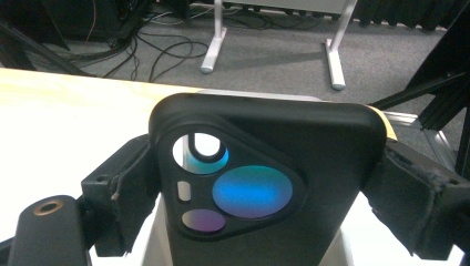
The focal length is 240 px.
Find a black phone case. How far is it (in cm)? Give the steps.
Pixel: (266, 188)
Edge pixels: (161, 180), (366, 180)
Size in pixels = 366 - 161 = 205 px
Real size ≈ 7.2 cm
Distance from the camera = focal length * real size / size in pixels = 240 * 7.2 / 205 = 8.4 cm
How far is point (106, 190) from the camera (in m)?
0.063
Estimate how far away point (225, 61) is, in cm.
146.4
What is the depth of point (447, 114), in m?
1.124
